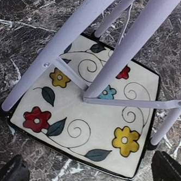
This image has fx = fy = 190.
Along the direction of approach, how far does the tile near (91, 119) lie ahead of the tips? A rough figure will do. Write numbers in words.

Sixteen centimetres

